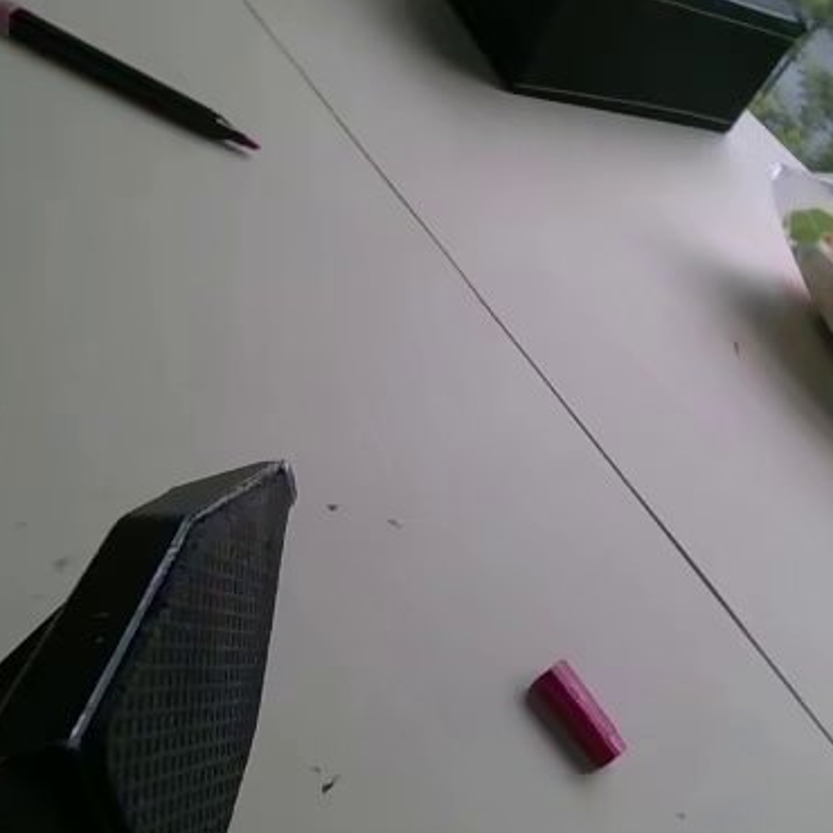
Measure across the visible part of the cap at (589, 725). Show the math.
Physical span ≈ 3.2 cm
Edge pixels: (544, 671), (616, 758)
Span in pixels = √((616 − 544)² + (758 − 671)²) = 113 px
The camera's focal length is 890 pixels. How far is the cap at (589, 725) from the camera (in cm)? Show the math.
Distance from the camera = focal length × physical span ÷ span in pixels = 890 × 3.2 ÷ 113 = 25.2 cm
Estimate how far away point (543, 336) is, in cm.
39.0
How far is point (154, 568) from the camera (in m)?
0.070
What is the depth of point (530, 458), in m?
0.337
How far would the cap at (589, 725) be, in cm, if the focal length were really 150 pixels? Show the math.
Distance from the camera = focal length × physical span ÷ span in pixels = 150 × 3.2 ÷ 113 = 4.2 cm
